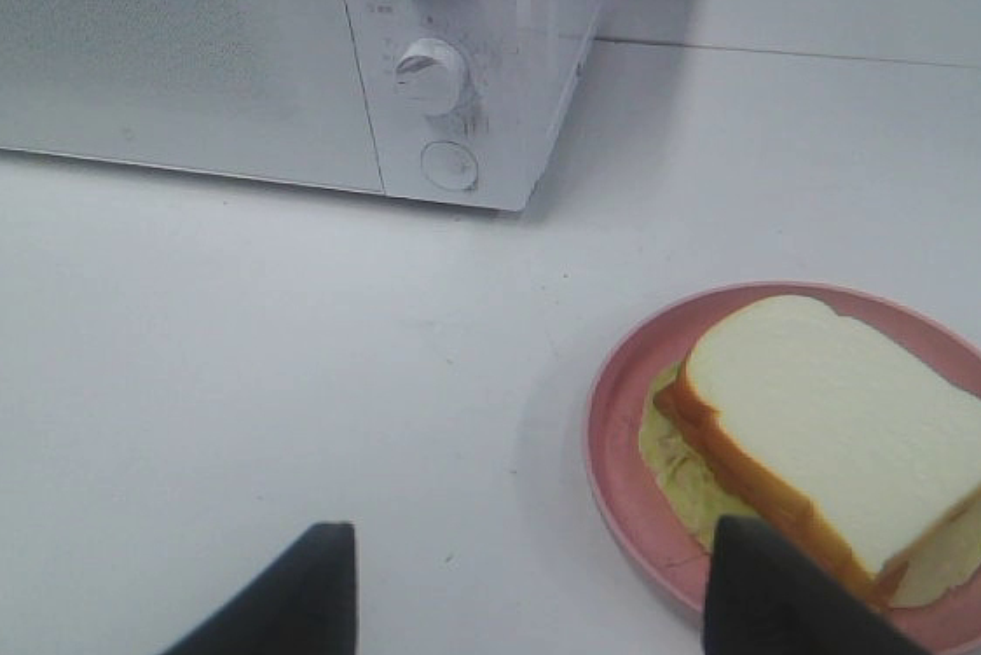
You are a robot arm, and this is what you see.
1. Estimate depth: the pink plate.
~35.5 cm.
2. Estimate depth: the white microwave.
~46.7 cm.
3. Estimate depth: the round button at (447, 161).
~52.3 cm.
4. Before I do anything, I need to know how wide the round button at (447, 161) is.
~3.5 cm.
